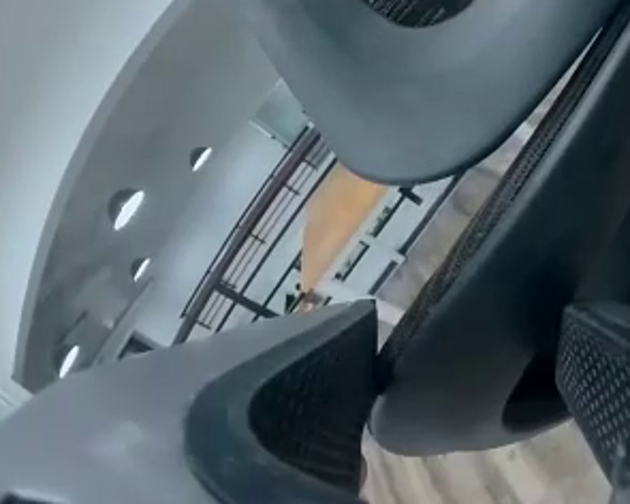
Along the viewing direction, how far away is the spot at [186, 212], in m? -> 6.148 m from the camera.
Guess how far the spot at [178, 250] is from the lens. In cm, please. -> It's about 638.5 cm away.
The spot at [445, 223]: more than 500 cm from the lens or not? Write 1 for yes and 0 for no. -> 0
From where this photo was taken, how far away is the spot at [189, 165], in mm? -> The depth is 5747 mm.
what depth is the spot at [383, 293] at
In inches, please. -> That's 86.6 in.
